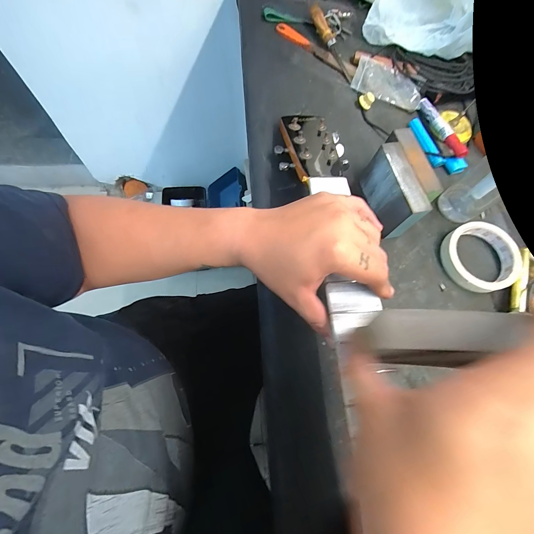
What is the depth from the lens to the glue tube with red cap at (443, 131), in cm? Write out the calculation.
Edges: (419, 103), (464, 157)
Actual span across the line of sight ≈ 11.0 cm
Apparent span = √((464 − 419)² + (157 − 103)²) = 70 px
Focal length ≈ 270 px
Depth = focal length × actual span ÷ apparent span = 270 × 11.0 ÷ 70 = 42.4 cm
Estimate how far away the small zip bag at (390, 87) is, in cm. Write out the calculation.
Edges: (355, 71), (421, 97)
Actual span across the line of sight ≈ 12.0 cm
Apparent span = √((421 − 355)² + (97 − 71)²) = 71 px
Depth = focal length × actual span ÷ apparent span = 270 × 12.0 ÷ 71 = 45.6 cm
